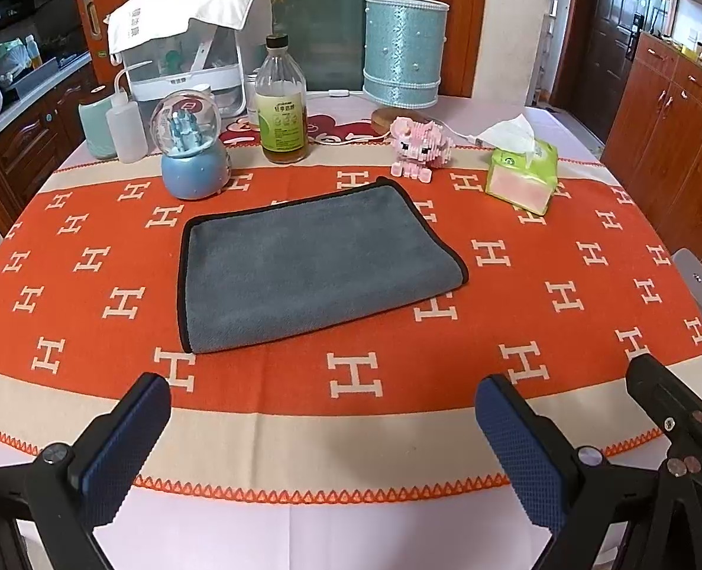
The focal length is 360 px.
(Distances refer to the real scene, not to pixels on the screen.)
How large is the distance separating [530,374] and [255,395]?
0.876ft

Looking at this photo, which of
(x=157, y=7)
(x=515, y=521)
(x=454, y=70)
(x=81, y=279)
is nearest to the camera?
(x=515, y=521)

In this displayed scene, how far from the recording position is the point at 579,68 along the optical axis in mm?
2355

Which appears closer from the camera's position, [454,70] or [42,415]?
[42,415]

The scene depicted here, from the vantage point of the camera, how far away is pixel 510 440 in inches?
3.59

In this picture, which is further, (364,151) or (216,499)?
(364,151)

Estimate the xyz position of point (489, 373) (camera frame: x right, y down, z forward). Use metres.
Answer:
(0.136, 0.086, 0.329)

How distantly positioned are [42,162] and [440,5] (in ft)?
5.544

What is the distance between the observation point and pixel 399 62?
485 mm

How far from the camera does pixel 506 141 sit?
0.487m

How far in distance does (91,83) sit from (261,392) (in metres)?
2.116

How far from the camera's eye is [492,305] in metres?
0.380

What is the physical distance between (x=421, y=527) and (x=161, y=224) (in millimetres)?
464

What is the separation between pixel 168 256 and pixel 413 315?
0.974 ft

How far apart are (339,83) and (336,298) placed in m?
0.660

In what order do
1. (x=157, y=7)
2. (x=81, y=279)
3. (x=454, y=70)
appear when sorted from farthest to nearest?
(x=454, y=70) > (x=157, y=7) > (x=81, y=279)

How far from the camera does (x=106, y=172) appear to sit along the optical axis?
53.2 cm

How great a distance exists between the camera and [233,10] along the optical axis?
46.1cm

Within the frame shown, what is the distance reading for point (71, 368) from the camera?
0.299m

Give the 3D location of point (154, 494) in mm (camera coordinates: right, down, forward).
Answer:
(-161, 180, 238)

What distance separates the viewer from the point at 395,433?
29.2cm

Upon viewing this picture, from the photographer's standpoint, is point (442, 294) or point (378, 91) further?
point (378, 91)

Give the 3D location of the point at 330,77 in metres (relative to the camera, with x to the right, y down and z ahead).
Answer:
(-0.041, -0.495, 0.770)
